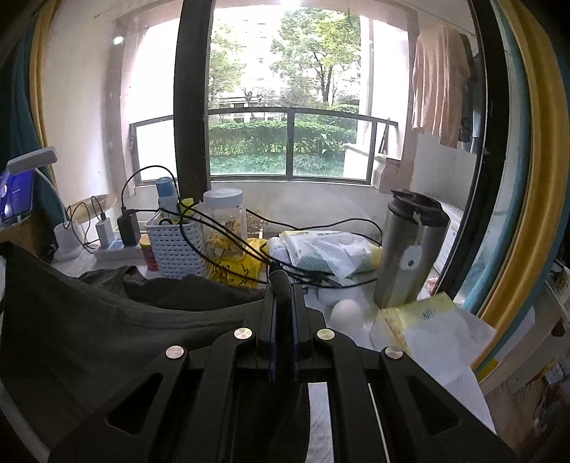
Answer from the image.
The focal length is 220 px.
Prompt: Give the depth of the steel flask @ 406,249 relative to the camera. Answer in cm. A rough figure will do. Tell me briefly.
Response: Approximately 22 centimetres.

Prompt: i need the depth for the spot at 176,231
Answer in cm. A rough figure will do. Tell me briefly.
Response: 31 centimetres.

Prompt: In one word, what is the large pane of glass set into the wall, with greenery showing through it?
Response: Window

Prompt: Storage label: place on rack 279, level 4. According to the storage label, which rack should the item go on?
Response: The item should go on rack 279.

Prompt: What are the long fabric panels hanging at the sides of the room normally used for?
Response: Blocking light and giving privacy

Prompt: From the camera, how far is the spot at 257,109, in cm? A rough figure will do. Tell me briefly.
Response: It's 163 centimetres away.

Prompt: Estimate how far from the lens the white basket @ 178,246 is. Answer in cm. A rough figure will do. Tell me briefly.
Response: I'd say 32 centimetres.

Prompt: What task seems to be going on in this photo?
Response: Something seems to be being done with the dark cloth lying across the work surface.

